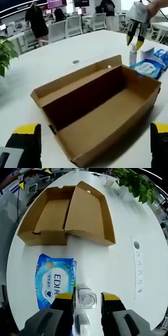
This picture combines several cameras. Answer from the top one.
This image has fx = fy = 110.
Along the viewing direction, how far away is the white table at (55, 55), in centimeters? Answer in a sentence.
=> Measured from the camera, the white table at (55, 55) is 74.7 cm away.
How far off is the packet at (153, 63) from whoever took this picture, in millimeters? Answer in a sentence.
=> The camera sees the packet at (153, 63) at a depth of 438 mm.
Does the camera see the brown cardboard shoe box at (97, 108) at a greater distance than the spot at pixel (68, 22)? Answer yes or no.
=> no
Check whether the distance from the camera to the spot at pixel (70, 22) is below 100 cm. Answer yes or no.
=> no
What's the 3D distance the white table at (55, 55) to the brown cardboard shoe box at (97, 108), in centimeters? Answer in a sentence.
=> The real-world distance between the white table at (55, 55) and the brown cardboard shoe box at (97, 108) is approximately 54.4 cm.
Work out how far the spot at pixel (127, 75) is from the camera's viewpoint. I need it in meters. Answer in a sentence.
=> Along the camera's viewing axis, the spot at pixel (127, 75) is 0.353 m out.
